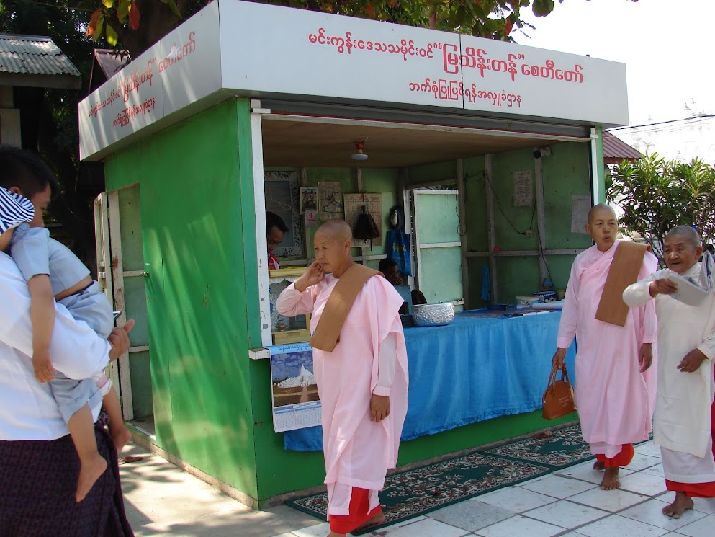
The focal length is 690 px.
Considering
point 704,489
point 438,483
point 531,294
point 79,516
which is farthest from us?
point 531,294

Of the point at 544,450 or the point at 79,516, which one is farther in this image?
the point at 544,450

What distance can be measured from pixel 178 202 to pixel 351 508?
2735 mm

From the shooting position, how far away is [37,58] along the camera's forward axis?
6555mm

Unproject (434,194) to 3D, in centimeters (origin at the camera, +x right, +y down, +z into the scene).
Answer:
(101, -97, 907)

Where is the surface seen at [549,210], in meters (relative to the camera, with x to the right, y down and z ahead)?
(2.02, -0.61, 7.27)

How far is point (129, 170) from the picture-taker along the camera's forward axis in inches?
245

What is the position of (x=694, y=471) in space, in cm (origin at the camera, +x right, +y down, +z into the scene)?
(199, 120, 408)

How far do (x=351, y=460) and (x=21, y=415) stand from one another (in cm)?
200

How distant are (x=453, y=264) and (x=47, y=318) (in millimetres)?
7029

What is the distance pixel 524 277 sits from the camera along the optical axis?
764cm

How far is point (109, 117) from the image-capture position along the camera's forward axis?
6098mm

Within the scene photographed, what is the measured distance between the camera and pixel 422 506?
452 centimetres

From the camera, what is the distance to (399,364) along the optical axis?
4.04 m

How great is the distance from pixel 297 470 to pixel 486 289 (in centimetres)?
394

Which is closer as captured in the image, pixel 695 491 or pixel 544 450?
pixel 695 491

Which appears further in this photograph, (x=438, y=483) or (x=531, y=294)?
(x=531, y=294)

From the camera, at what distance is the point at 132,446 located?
6531 millimetres

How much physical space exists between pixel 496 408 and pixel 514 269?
234cm

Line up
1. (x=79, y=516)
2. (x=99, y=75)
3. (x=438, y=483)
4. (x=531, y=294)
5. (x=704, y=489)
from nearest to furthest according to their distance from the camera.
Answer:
1. (x=79, y=516)
2. (x=704, y=489)
3. (x=438, y=483)
4. (x=531, y=294)
5. (x=99, y=75)

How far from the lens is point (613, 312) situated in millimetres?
4707

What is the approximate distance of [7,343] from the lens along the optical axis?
7.09 feet

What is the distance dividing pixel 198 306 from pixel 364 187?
3.92 meters
